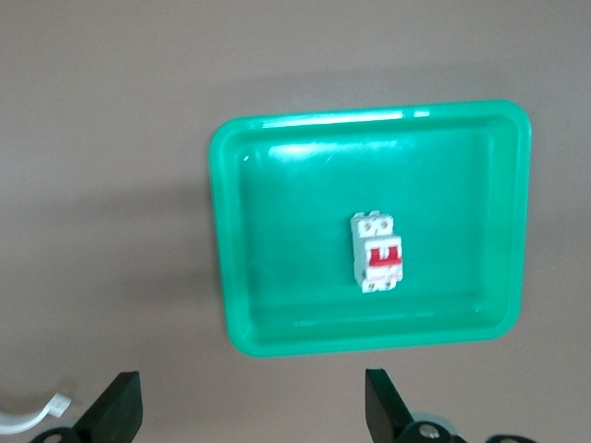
The green tray at pixel <445, 166> — how far ahead of the fingertips along the approach axis? Use cm. Digits only.
26.7
In the wrist view, how should the gripper be shifted to sit in line with the green tray at pixel <445, 166>? Use cm. Digits only. Use signs: + is right and down.
(19.8, -10.8)
